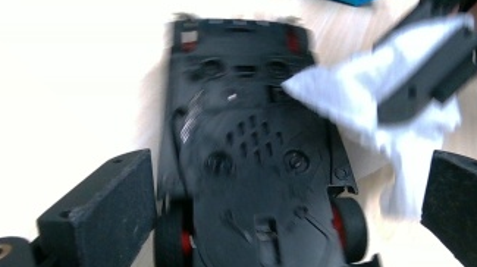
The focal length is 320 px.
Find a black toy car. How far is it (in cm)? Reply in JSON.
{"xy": [260, 245], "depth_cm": 8.4}
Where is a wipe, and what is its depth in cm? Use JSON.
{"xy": [342, 90], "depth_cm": 10.0}
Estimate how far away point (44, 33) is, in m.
0.165
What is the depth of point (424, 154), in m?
0.115
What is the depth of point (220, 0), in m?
0.224
